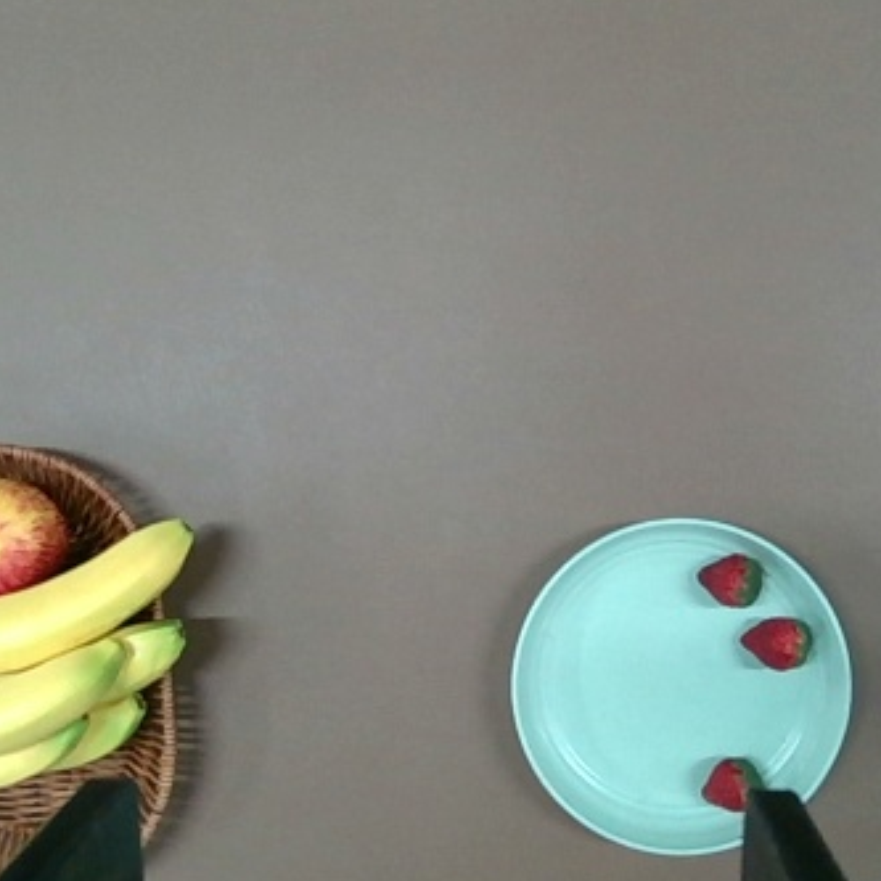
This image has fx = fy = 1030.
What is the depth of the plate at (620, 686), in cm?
61.0
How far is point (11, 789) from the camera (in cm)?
63.3
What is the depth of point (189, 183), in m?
0.634
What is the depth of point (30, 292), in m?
0.638
